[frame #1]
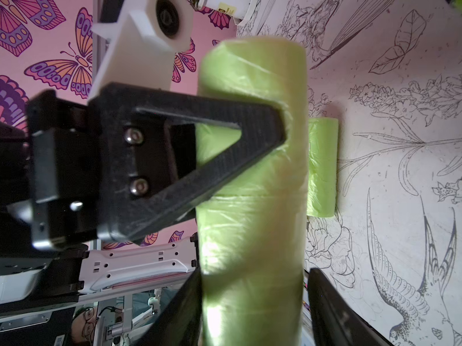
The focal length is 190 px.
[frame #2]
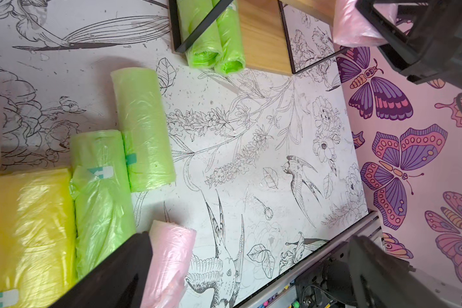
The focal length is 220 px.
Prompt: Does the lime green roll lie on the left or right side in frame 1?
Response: right

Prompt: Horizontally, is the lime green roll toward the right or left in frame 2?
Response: left

